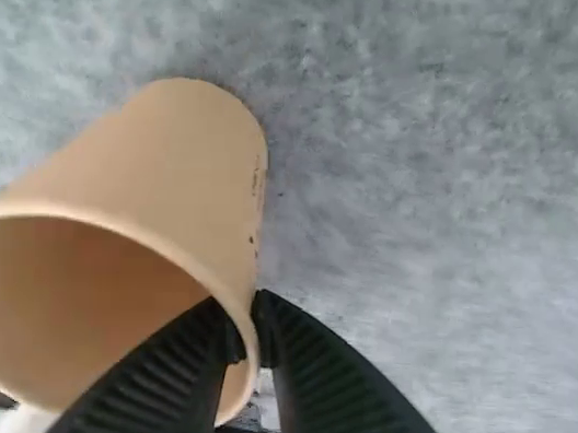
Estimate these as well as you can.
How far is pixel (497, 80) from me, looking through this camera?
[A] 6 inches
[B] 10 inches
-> A
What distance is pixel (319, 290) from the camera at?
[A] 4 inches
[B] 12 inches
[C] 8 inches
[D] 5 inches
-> C
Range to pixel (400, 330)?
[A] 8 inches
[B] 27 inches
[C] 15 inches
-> A
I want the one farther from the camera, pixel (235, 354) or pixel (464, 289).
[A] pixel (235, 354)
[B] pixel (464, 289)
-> B
